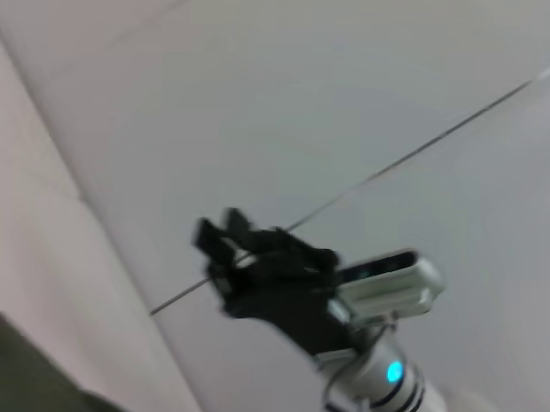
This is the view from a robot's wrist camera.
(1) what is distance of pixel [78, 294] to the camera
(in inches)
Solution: around 20.1 in
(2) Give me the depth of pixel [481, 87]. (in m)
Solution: around 0.688 m
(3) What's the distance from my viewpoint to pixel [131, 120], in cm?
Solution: around 73.6 cm
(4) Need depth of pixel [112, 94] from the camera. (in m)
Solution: around 0.745 m
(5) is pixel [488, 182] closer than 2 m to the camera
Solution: yes
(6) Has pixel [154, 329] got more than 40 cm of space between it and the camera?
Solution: yes
